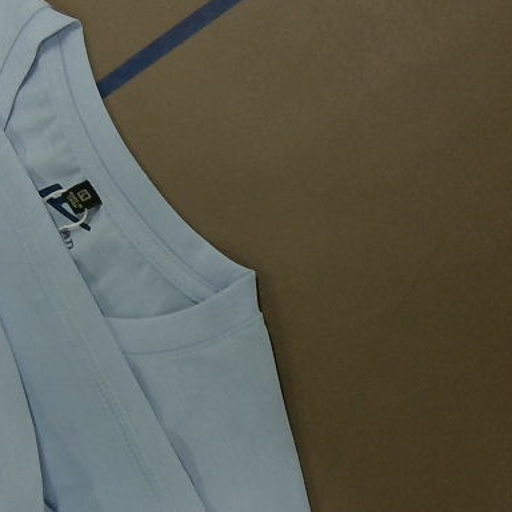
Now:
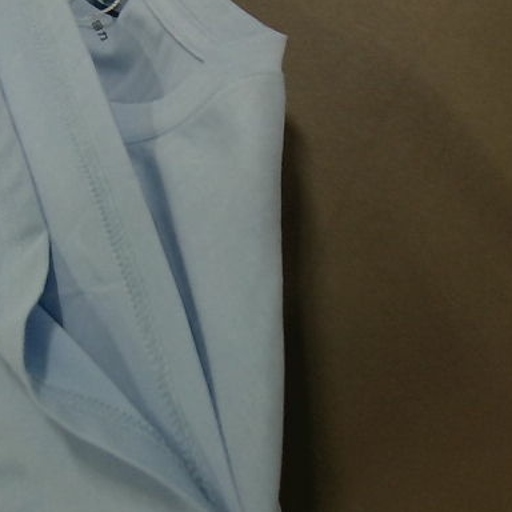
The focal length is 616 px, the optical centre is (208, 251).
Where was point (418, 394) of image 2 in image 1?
out of view
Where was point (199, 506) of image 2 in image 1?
out of view
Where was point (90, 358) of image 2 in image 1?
out of view
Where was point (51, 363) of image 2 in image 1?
out of view
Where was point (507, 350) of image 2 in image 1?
out of view
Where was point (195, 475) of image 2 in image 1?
out of view
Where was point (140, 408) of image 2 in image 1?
out of view
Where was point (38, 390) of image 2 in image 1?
out of view
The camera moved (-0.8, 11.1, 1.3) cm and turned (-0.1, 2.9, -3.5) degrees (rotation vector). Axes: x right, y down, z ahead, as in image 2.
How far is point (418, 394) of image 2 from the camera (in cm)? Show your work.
Match in image 1: out of view, so can't triangulate
Depth by eye ≈ 22.0 cm
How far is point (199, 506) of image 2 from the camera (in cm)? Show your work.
Match in image 1: out of view, so can't triangulate
Depth by eye ≈ 17.9 cm
